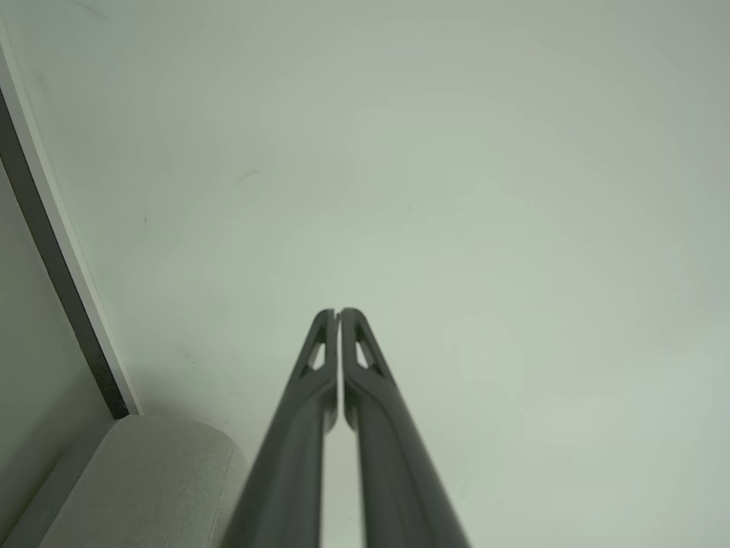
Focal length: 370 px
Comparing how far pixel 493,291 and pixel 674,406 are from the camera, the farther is pixel 674,406.
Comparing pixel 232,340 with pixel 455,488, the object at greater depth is pixel 455,488.
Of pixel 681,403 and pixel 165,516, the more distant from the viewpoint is pixel 681,403.
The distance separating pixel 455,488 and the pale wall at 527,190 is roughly 759 millimetres.
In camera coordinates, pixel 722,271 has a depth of 672 millimetres.
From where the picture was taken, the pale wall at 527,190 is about 594 millimetres away.
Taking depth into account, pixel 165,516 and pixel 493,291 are 643 millimetres apart.
